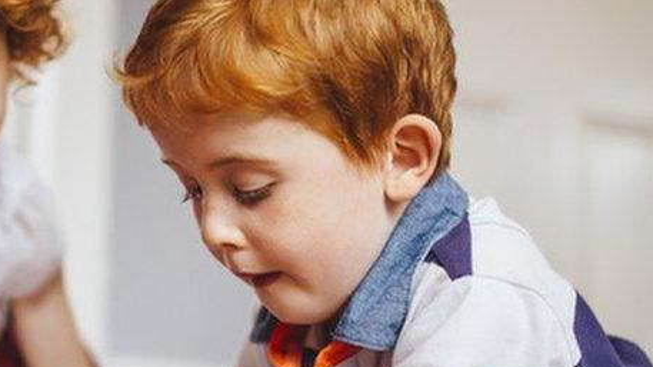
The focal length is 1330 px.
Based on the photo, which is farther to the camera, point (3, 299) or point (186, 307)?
point (186, 307)

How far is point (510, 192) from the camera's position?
2.12 m

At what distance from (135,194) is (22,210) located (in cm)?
81

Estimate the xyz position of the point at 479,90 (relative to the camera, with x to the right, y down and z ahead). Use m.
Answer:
(0.24, -0.15, 2.15)

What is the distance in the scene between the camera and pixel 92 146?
201cm

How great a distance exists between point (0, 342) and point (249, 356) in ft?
1.52

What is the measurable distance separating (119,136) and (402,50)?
1.29 m

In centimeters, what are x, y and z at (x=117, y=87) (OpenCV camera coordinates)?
(-32, -15, 204)

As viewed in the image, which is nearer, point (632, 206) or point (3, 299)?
point (3, 299)

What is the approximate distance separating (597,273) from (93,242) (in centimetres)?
81

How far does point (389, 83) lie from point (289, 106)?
0.08 meters

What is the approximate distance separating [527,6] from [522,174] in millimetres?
307

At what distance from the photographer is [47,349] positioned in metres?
1.32

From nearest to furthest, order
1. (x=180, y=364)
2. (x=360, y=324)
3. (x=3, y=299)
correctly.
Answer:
(x=360, y=324) < (x=3, y=299) < (x=180, y=364)

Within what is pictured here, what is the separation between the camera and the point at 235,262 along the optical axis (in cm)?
84

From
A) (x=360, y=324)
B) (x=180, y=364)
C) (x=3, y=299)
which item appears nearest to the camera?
(x=360, y=324)

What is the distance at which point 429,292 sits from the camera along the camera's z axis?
825mm

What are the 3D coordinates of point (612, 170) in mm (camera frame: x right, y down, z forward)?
(479, -21, 2297)

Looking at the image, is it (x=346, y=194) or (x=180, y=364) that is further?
(x=180, y=364)

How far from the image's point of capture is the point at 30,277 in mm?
1292

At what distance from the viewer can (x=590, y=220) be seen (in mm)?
2207

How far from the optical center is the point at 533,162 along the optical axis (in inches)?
85.4

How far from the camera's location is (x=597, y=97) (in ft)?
7.58
